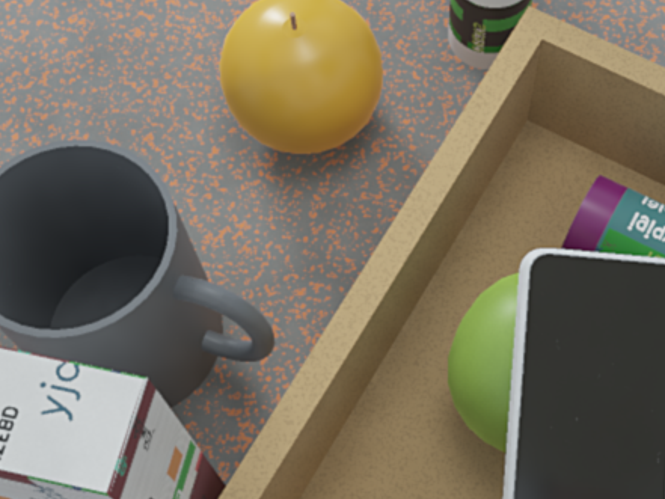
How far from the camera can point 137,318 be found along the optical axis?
16.94 inches

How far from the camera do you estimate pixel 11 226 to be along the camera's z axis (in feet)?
1.56

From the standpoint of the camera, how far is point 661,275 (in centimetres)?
43.0

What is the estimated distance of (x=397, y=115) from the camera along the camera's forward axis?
1.905 feet

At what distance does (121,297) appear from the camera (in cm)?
54.3

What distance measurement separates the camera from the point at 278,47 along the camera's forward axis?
51.5cm

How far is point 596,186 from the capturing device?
504mm

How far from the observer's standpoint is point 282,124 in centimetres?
52.4
